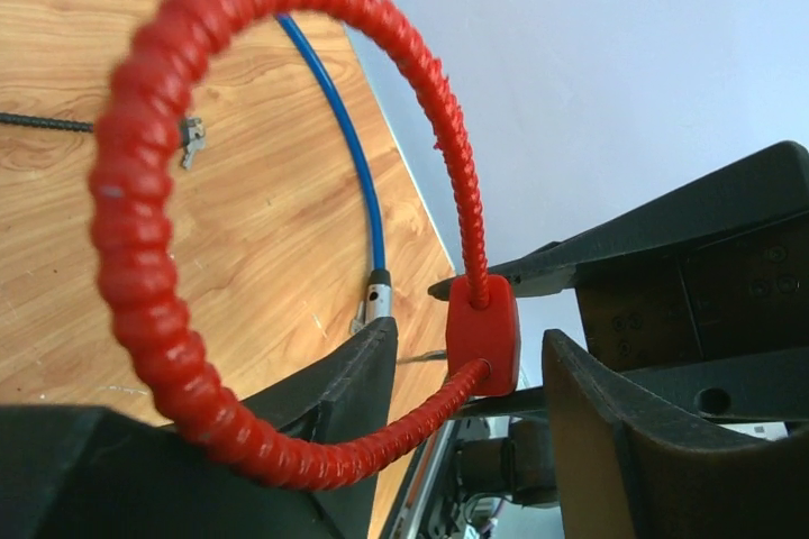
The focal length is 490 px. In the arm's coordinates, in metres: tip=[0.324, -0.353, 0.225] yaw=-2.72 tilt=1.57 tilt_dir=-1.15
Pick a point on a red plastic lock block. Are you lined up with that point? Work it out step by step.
Red plastic lock block: pixel (483, 336)
Spot straight below the gripper: (73, 444)
Gap right in the image ≈ -0.009 m, after correcting for the viewing angle (in raw pixels, the point is right of the landing spot)
Gap up in the image ≈ -0.008 m, after correcting for the viewing angle (in raw pixels, the point is above the landing spot)
Image right, in the arm's axes = (cos(yaw), sin(yaw)) = (cos(-2.72), sin(-2.72)) = (-0.912, -0.409)
Image up, in the arm's axes = (-sin(yaw), cos(yaw)) = (0.409, -0.912)
Move = gap right × image right + gap up × image up = -0.009 × (-0.912, -0.409) + (-0.008) × (0.409, -0.912) = (0.005, 0.011) m
New position = tip + move = (0.324, -0.353) + (0.005, 0.011) = (0.329, -0.342) m
Length of the move = √(0.005² + 0.011²) = 0.012 m
Lined up (within 0.02 m)? 0.012 < 0.02, so yes
